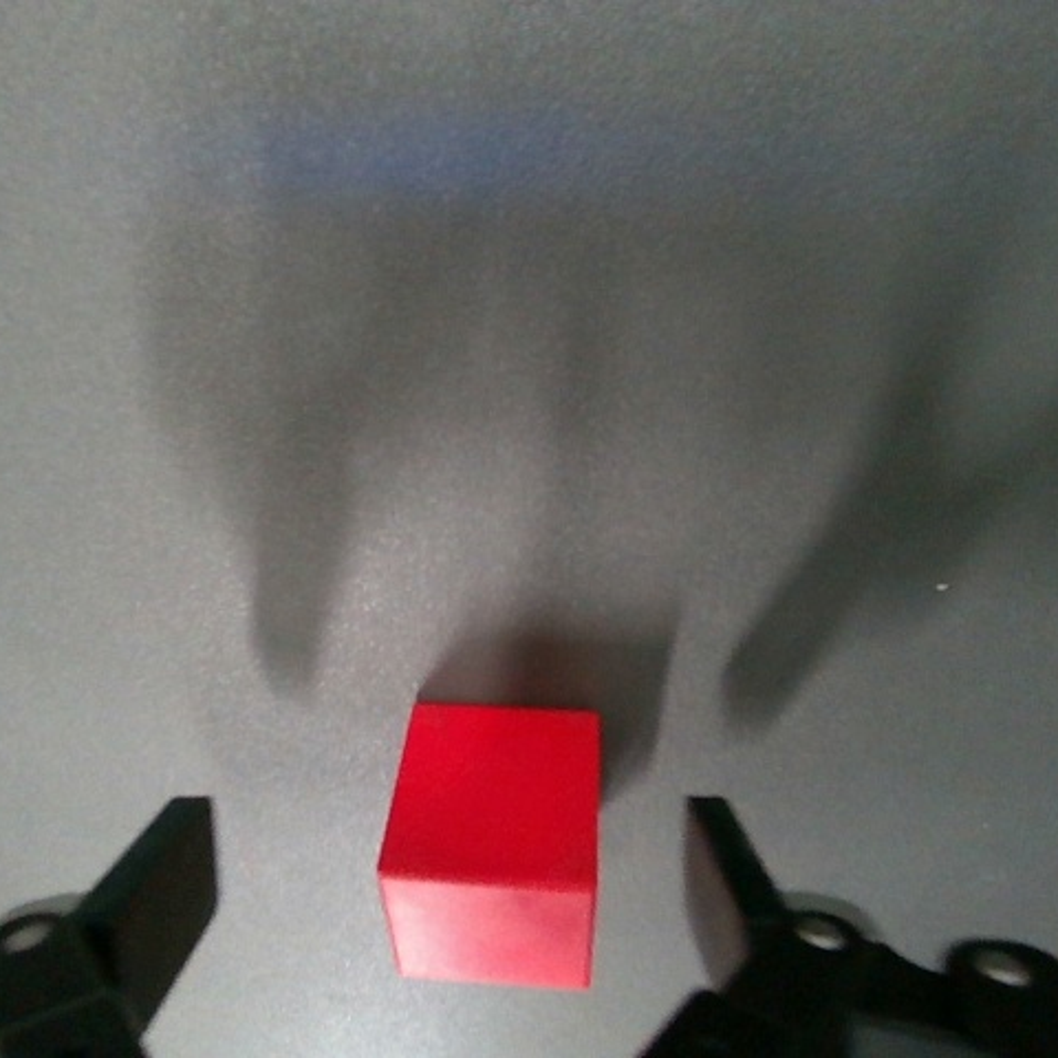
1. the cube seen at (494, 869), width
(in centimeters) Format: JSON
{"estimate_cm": 3.4}
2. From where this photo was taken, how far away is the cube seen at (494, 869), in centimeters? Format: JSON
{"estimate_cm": 13.2}
